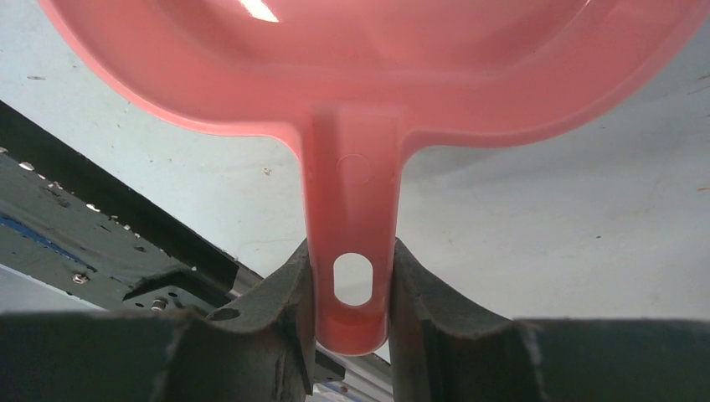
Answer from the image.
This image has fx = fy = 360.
Measured in 3D, the distance from the salmon-pink plastic dustpan at column 352, row 167 to the spot at pixel column 434, row 51 is 0.045m.
Depth-wise, of the spot at pixel column 434, row 51 and the spot at pixel column 241, row 308, the nearer is the spot at pixel column 241, row 308.
From the viewpoint of this photo, the salmon-pink plastic dustpan at column 352, row 167 is 0.098m away.
Going straight from the spot at pixel column 370, row 88 to the spot at pixel column 287, row 137 covers 0.030m.
In this image, the depth of the spot at pixel column 287, row 137 is roughly 0.094m.
